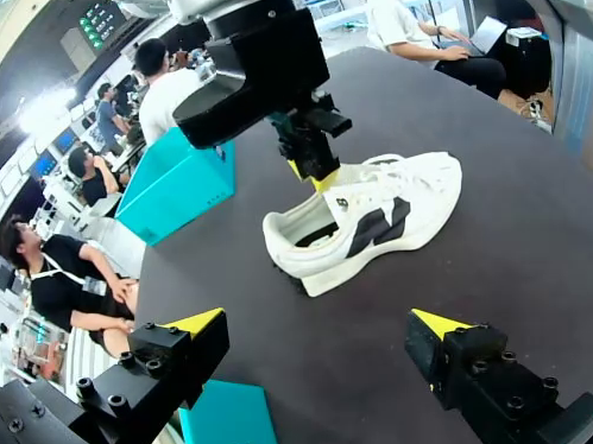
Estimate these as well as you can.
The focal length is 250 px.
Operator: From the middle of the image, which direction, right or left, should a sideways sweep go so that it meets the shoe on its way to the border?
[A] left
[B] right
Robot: B
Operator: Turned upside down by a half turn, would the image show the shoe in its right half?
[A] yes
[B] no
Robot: B
